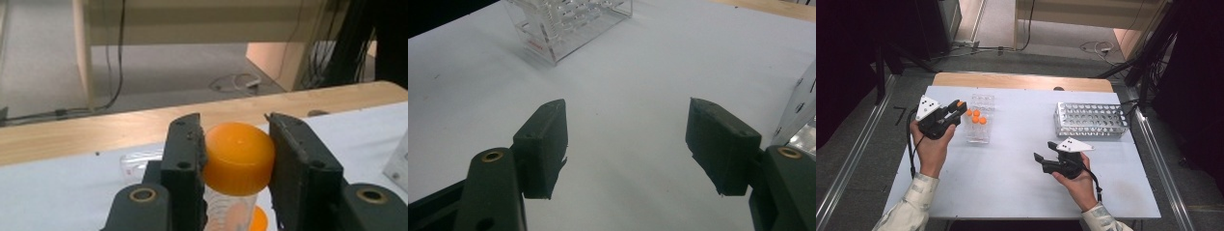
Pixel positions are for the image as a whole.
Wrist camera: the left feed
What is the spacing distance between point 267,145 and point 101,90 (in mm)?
1837

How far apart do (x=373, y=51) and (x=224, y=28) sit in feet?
2.233

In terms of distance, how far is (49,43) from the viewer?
228.1 cm

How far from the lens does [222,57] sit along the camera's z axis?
96.77 inches

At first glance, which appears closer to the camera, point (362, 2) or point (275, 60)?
point (362, 2)

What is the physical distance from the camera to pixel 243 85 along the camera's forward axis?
6.918 ft

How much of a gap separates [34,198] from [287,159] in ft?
0.938

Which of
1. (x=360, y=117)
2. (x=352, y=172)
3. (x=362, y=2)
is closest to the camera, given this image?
(x=352, y=172)

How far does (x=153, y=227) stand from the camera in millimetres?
61

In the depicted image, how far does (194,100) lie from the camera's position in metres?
1.884

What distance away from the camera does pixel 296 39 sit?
5.965ft

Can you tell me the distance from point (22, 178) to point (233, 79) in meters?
1.912

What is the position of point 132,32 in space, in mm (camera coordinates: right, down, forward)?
(-306, -358, 1500)

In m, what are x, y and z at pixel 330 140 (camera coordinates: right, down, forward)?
(0.165, 0.033, 0.449)

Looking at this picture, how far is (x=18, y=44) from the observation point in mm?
2201

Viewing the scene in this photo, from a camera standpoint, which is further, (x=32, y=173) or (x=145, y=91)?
(x=145, y=91)

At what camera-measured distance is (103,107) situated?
5.562 ft
